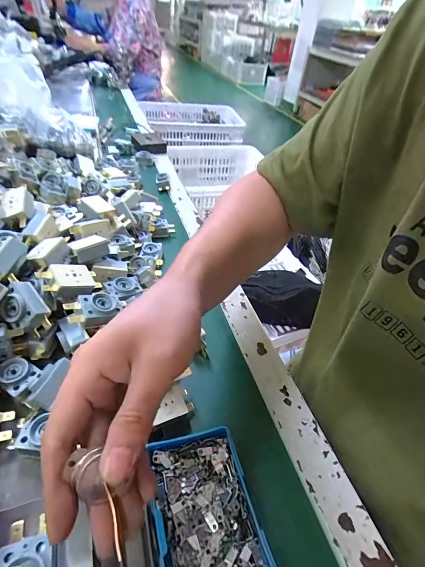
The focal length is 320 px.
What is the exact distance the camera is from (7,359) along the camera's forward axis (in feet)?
0.865

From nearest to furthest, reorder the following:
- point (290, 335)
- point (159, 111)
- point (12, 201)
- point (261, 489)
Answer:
point (261, 489) < point (12, 201) < point (290, 335) < point (159, 111)

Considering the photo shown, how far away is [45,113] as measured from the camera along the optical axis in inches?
21.83

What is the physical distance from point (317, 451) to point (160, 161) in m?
0.639

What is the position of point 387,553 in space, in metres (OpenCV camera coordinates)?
(0.128, 0.197, 0.232)

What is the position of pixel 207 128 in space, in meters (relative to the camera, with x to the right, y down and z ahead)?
(-0.023, -0.723, 1.487)

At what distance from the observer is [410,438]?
23.2 centimetres

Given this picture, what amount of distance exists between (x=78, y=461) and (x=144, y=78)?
205.2cm

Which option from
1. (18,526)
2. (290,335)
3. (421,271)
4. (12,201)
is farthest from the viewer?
(290,335)

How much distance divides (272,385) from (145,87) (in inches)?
75.55

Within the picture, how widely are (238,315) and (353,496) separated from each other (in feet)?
0.685

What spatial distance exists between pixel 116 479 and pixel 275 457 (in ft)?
0.698

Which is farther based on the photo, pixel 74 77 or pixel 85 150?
pixel 74 77

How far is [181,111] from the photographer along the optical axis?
1720mm

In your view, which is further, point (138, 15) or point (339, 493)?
point (138, 15)

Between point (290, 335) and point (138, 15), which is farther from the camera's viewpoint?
point (138, 15)

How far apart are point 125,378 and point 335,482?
0.681ft

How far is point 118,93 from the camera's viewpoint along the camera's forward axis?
1291 millimetres

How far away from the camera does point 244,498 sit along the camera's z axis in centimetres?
23.7

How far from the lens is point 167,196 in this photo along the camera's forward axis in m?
0.628

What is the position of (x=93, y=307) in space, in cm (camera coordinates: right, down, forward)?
(-10.8, 2.1, 28.7)

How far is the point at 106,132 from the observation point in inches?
30.20

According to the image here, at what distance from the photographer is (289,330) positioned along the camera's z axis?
0.663 meters
